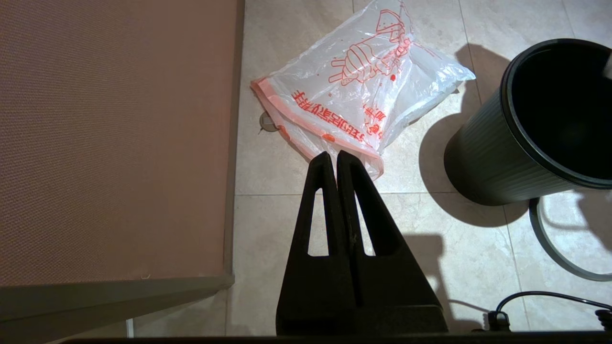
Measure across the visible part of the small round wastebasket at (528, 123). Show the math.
True size ~ 26.1 cm
Edges: (528, 48), (528, 198)
Apparent size = 198 - 48 = 150 px
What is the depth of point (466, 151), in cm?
61.8
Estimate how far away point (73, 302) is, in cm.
22.1
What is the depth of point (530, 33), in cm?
88.3
